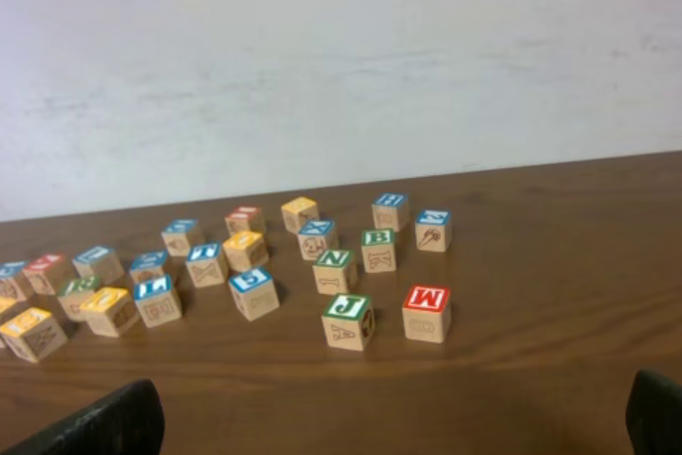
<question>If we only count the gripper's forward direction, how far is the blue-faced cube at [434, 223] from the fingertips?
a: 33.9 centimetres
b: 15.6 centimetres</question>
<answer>a: 33.9 centimetres</answer>
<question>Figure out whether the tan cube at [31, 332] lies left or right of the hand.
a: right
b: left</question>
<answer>b: left</answer>
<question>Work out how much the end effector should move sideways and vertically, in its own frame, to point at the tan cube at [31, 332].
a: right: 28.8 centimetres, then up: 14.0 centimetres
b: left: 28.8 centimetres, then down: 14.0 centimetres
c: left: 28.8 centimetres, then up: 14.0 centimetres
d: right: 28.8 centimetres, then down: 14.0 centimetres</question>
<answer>b: left: 28.8 centimetres, then down: 14.0 centimetres</answer>
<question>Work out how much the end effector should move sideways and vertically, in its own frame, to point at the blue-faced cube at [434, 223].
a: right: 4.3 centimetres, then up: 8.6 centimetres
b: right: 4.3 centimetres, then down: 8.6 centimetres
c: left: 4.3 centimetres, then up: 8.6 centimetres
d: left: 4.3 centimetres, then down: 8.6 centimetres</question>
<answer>b: right: 4.3 centimetres, then down: 8.6 centimetres</answer>
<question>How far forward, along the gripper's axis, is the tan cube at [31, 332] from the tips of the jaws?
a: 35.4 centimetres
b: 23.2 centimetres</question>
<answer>b: 23.2 centimetres</answer>
